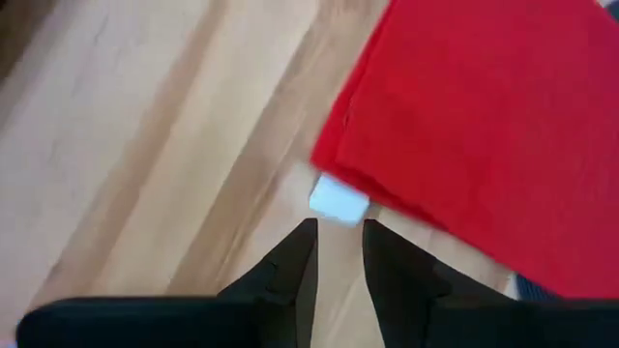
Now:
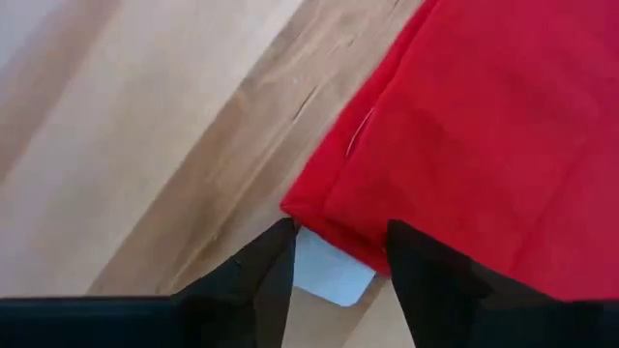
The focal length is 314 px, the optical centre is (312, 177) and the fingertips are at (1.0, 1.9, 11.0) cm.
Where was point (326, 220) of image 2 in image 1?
[337, 168]
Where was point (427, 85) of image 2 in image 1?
[388, 76]
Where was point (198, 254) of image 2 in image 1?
[261, 197]
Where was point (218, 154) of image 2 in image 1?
[266, 134]
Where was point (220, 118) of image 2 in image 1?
[264, 114]
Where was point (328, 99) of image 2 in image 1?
[326, 93]
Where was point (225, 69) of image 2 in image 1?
[264, 80]
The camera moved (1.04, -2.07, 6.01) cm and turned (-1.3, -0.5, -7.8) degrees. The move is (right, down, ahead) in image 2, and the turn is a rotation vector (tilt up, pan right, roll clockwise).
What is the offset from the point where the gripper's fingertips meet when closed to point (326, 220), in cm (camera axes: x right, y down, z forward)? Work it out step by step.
In image 1: (337, 168)
Lens distortion: small
Without the rotation = (337, 168) rotated by (1.3, 0.5, 7.8) degrees = (341, 165)
Shift in y = 165 - 220 = -55 px
Pixels from centre = 165 - 177 = -12 px
Depth = (focal length × move down - pixels from centre × move ahead) / shift = (314 × (-2.07) - (-12) × 6.01) / (-55) = (-649.98 - (-72.12)) / (-55) = -577.86 / (-55) = 10.5 cm
Right of the camera = (x - centre x) × depth / focal length = (326 - 312) × 10.5 / 314 = 0.5 cm
Down from the camera = (y - centre y) × depth / focal length = (220 - 177) × 10.5 / 314 = 1.4 cm
Offset = (right, down, depth) - fingertips = (0.5, 1.4, 10.5) - (1.0, 1.9, 11.0) = (-0.5, -0.5, -0.5) cm
Would the fingertips close on that exact spot? yes
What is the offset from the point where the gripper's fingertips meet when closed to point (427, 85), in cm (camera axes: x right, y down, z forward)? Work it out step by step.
In image 1: (388, 76)
Lens distortion: small
Without the rotation = (388, 76) rotated by (1.3, 0.5, 7.8) degrees = (405, 79)
Shift in x = 405 - 427 = -22 px
Pixels from centre = 405 - 312 = 93 px
Depth = (focal length × move right - pixels from centre × move ahead) / shift = (314 × 1.04 - 93 × 6.01) / (-22) = (326.56 - 558.93) / (-22) = -232.37 / (-22) = 10.6 cm
Right of the camera = (x - centre x) × depth / focal length = (427 - 312) × 10.6 / 314 = 3.9 cm
Down from the camera = (y - centre y) × depth / focal length = (85 - 177) × 10.6 / 314 = -3.1 cm
Offset = (right, down, depth) - fingertips = (3.9, -3.1, 10.6) - (1.0, 1.9, 11.0) = (2.9, -5.0, -0.4) cm
Would the fingertips close on that exact spot? no
